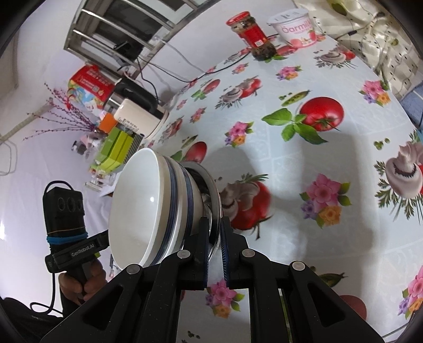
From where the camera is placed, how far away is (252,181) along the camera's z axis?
21.0cm

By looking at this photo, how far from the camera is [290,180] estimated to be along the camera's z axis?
174 mm

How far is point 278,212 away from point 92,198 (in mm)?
1343

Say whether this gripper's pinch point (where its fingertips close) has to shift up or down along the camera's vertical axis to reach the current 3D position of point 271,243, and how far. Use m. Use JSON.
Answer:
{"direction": "down", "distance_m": 0.033}

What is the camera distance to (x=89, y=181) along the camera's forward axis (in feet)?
3.30

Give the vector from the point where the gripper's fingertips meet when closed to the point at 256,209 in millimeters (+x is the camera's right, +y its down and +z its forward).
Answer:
(55, 0, 62)

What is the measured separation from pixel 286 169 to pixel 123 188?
0.20 m

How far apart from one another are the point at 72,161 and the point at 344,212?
4.856 ft

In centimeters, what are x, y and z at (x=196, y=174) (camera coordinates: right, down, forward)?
(-1.4, -0.5, 15.4)

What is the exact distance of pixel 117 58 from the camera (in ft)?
1.81

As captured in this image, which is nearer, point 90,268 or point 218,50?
point 90,268

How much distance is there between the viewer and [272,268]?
0.06m

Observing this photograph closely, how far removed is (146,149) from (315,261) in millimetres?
191

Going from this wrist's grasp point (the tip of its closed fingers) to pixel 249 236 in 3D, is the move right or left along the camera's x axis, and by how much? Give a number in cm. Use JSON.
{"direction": "right", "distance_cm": 4.5}

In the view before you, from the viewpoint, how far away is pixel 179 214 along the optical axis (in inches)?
4.01

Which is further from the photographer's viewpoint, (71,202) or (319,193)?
(71,202)

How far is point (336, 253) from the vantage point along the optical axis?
4.27 inches

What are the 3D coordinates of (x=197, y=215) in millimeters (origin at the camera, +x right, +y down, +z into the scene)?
(-10, 26, 115)

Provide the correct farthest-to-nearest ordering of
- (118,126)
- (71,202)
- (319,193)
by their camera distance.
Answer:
(118,126) > (71,202) > (319,193)

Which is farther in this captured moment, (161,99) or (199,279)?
(161,99)

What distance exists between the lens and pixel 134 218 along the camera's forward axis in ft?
0.53

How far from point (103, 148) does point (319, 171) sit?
762mm

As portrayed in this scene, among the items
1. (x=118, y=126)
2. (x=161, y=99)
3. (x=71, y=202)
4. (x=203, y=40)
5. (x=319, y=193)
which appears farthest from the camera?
(x=161, y=99)

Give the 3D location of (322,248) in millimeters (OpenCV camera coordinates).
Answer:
(108, 67, 121)

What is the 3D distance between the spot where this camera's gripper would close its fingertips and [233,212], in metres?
0.09

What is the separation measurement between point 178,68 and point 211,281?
0.79 m

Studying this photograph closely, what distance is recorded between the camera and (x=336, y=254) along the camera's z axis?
0.356ft
